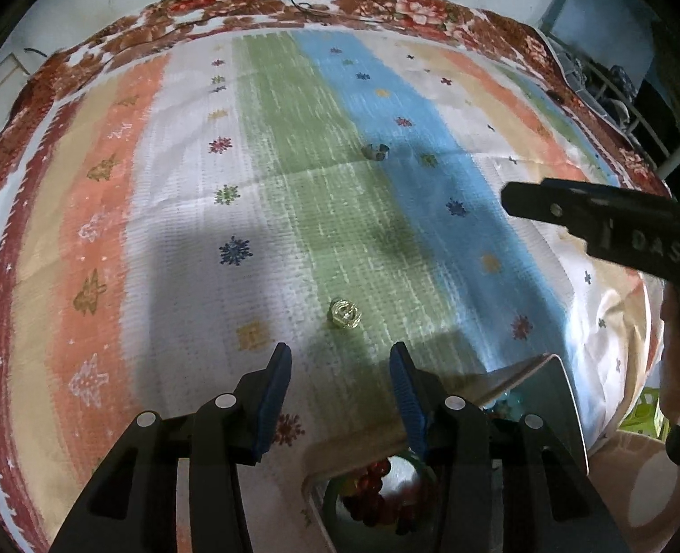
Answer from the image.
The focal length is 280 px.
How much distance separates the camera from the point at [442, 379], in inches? It's 6.6 inches away.
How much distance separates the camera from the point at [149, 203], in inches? It's 7.3 inches away.
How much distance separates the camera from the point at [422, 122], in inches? It's 10.8 inches away.
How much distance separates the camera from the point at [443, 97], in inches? It's 12.2 inches away.
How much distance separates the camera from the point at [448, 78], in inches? It's 13.8 inches away.
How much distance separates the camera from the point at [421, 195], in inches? It's 8.9 inches away.
